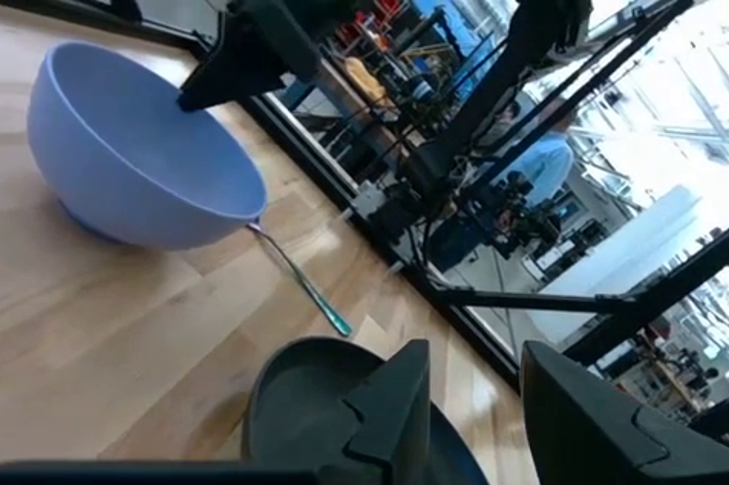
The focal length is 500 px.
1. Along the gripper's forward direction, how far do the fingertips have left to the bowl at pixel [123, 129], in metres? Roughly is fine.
0.27 metres.
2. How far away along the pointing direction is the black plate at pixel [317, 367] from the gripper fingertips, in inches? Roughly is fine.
10 inches.
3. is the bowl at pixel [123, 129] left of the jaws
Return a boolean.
True
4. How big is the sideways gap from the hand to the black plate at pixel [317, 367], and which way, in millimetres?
Left by 105 millimetres.
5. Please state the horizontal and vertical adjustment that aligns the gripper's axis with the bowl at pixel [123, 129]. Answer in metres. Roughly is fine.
Left by 0.24 metres; up by 0.04 metres.
